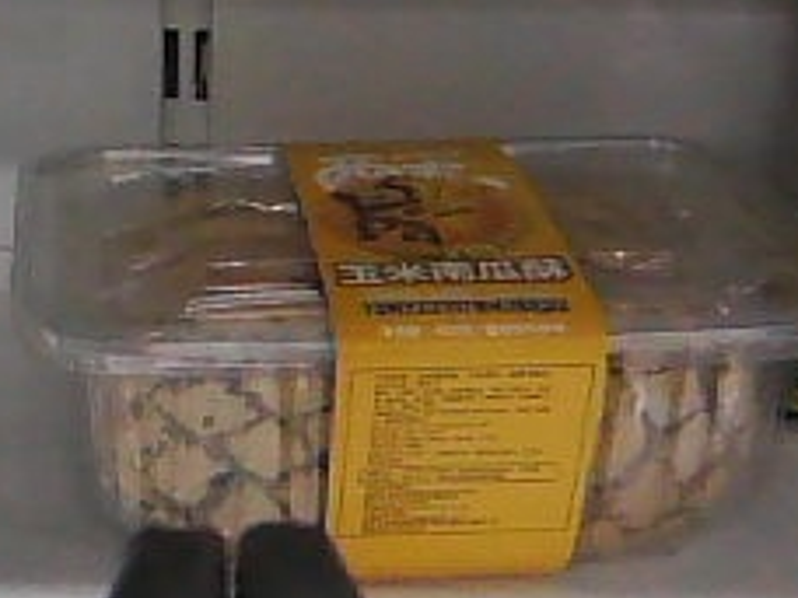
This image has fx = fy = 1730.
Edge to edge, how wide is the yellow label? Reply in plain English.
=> Something like 7.2 centimeters.
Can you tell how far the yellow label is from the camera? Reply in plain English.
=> I'd say 46.3 centimeters.
